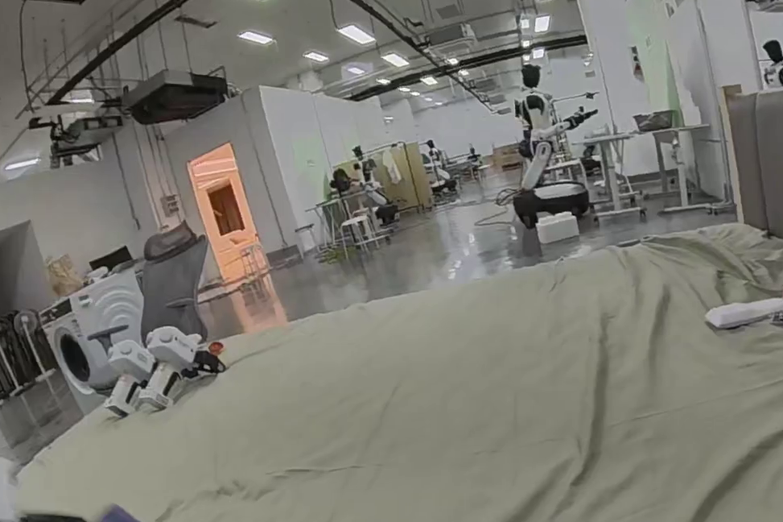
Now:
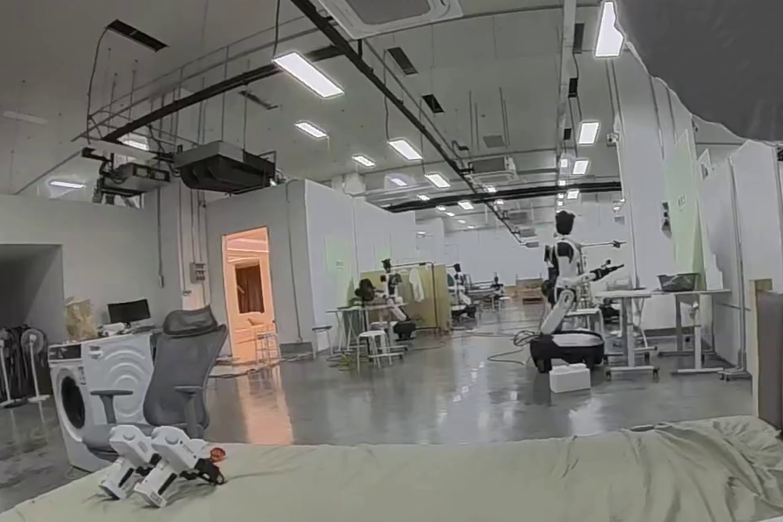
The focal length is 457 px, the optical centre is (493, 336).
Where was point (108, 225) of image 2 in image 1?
[71, 185]
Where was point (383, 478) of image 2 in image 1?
[376, 325]
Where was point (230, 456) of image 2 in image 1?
[228, 346]
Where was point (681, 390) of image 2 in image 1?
[669, 226]
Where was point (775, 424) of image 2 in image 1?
[761, 226]
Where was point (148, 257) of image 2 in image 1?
[118, 204]
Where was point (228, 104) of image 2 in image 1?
[165, 32]
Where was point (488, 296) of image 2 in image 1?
[467, 169]
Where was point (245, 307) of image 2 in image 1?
[225, 228]
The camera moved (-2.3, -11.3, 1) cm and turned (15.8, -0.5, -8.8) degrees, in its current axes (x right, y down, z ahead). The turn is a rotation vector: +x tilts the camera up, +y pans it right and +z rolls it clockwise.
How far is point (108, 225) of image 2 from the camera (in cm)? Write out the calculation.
Match in image 1: (71, 185)
Lens distortion: too large to triangulate
Depth ≈ 569.6 cm
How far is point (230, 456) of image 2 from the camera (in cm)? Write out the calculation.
Match in image 1: (228, 346)
Lens distortion: too large to triangulate
Depth ≈ 121.7 cm
